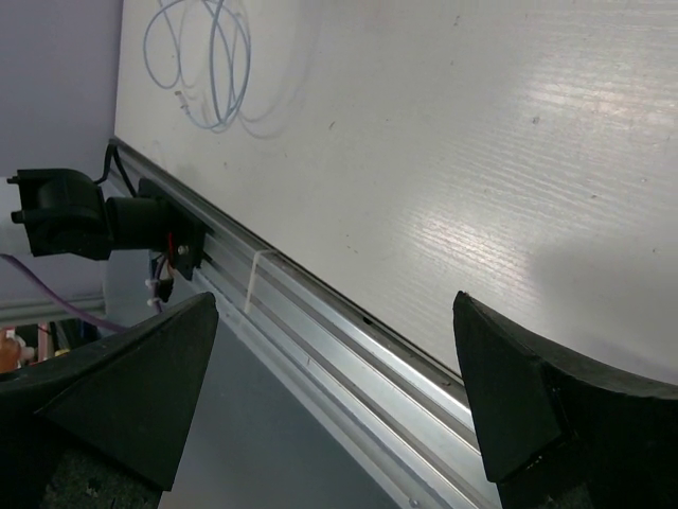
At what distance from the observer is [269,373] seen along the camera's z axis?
1.205ft

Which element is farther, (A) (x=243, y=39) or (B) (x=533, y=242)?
(A) (x=243, y=39)

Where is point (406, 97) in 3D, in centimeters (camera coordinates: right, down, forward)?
(3.5, -9.2, 24.6)

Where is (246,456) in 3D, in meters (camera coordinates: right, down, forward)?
(-0.099, 0.199, 0.404)

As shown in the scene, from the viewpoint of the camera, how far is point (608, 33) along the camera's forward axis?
0.169m

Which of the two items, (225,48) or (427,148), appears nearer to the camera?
(427,148)

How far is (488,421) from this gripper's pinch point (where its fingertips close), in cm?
6.4

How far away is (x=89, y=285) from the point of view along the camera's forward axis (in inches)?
30.10

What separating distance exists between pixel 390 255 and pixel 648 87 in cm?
15.1

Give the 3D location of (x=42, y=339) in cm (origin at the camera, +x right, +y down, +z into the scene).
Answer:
(-85.5, 24.5, 115.4)

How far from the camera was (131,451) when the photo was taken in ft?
0.308

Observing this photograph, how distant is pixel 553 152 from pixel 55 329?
120.5cm

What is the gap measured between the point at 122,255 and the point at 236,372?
1.284ft

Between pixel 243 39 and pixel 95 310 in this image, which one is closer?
pixel 243 39

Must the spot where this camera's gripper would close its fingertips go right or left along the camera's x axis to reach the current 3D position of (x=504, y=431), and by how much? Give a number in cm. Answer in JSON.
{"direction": "right", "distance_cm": 4.3}

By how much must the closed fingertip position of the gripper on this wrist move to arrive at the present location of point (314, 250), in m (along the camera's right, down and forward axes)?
(-0.020, -0.020, 0.168)

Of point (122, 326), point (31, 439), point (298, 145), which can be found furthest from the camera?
point (122, 326)

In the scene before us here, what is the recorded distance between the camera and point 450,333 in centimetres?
23.1

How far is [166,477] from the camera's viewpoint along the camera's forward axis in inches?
4.38

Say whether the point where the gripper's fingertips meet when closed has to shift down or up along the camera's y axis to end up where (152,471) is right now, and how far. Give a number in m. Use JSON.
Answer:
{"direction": "down", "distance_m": 0.036}

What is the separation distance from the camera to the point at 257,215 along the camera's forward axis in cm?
37.4

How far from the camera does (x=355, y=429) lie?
28.8cm

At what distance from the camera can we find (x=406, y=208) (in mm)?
251

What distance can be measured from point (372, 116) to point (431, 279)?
112 mm

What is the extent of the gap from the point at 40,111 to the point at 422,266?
2.245 feet

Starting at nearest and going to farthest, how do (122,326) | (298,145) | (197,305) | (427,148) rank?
(197,305), (427,148), (298,145), (122,326)
